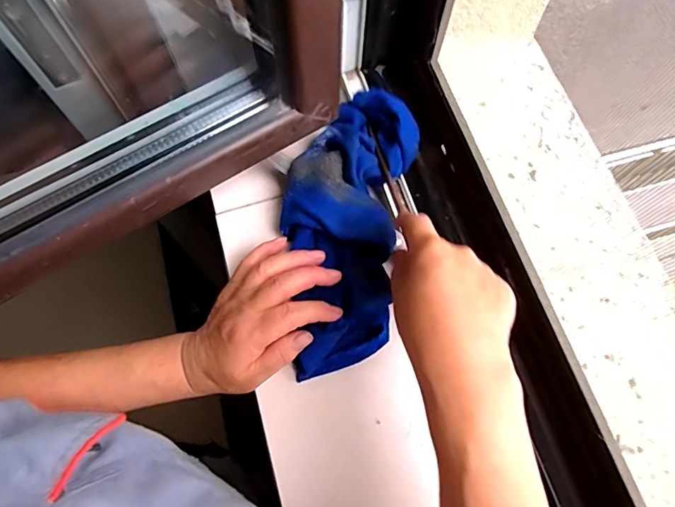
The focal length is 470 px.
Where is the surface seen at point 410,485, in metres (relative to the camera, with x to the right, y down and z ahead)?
(0.055, 0.174, 0.354)

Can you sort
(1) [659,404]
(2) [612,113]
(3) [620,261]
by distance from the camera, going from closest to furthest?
1. (1) [659,404]
2. (3) [620,261]
3. (2) [612,113]

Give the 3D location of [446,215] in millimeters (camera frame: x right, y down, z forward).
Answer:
(94, -33, 398)

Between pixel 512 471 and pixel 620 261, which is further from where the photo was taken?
pixel 620 261

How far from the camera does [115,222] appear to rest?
34.6 cm

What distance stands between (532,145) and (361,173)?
19.2cm

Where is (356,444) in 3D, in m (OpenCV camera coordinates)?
(0.015, 0.148, 0.366)

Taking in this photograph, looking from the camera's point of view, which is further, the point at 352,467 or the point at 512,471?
the point at 352,467

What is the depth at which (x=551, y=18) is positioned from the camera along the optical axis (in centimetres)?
159.9

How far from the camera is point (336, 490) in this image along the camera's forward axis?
35.9cm

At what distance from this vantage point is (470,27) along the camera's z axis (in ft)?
1.606

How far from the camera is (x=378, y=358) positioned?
378mm

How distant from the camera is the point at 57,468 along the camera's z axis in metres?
0.235

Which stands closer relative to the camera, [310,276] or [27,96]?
[310,276]

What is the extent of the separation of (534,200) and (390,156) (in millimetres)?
151

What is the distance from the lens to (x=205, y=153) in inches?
13.97

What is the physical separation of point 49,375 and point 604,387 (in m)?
0.433

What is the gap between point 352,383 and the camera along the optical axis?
37.7 cm

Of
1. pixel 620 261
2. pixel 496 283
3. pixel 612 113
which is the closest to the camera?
pixel 496 283

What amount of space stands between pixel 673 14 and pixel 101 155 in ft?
6.955

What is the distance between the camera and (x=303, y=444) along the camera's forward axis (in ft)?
1.209

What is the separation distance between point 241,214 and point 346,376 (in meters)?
0.173

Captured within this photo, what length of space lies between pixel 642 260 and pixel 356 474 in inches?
12.92
